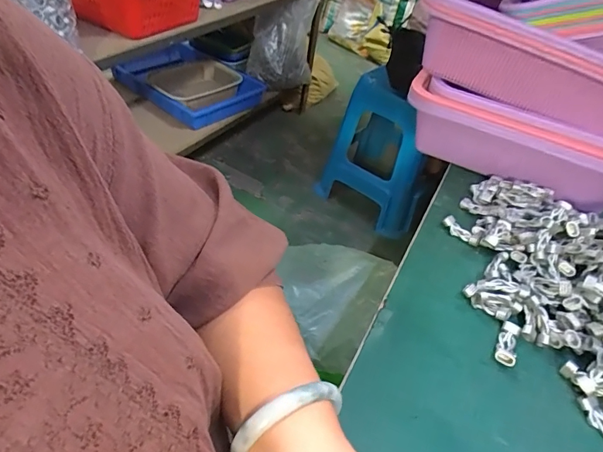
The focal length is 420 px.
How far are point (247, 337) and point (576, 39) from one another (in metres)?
0.42

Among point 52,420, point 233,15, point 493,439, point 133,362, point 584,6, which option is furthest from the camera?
point 233,15

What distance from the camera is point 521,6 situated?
1.381 feet

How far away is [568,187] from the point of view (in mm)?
498

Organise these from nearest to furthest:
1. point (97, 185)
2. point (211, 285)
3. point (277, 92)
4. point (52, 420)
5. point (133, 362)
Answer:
point (52, 420)
point (133, 362)
point (97, 185)
point (211, 285)
point (277, 92)

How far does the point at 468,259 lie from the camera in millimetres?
438

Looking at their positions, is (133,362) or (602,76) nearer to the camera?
(133,362)

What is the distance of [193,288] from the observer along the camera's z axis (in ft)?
0.88

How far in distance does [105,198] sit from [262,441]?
143 mm

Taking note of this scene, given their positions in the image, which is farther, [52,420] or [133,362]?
[133,362]

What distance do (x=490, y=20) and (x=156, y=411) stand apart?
1.480ft

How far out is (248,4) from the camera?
1320 mm

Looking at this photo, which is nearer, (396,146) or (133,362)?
(133,362)

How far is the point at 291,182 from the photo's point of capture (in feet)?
5.29

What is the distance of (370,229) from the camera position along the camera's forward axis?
56.64 inches

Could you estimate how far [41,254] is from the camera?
0.506 feet

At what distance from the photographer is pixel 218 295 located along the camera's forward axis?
266 mm

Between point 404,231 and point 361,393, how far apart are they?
1.16 metres

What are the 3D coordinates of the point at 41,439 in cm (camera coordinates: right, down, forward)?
(-8.6, 7.1, 13.8)

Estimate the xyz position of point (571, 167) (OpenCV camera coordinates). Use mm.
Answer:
(305, -66, 470)

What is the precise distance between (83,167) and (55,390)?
0.309 feet

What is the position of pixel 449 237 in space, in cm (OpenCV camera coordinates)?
(16.3, 1.3, 45.8)

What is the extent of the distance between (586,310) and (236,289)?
322mm
